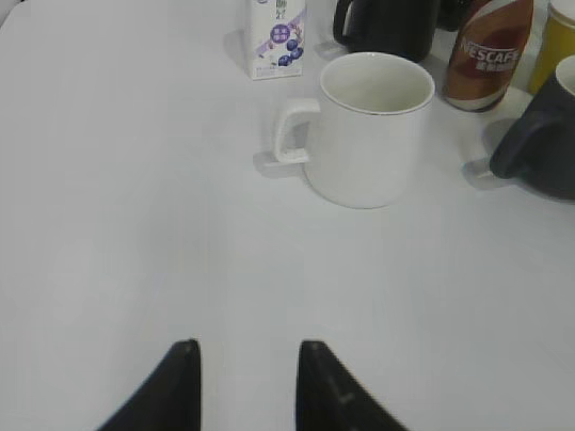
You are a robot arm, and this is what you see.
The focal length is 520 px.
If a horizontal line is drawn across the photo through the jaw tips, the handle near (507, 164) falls above it.
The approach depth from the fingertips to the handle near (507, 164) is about 0.289 m.
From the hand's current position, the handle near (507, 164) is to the right.
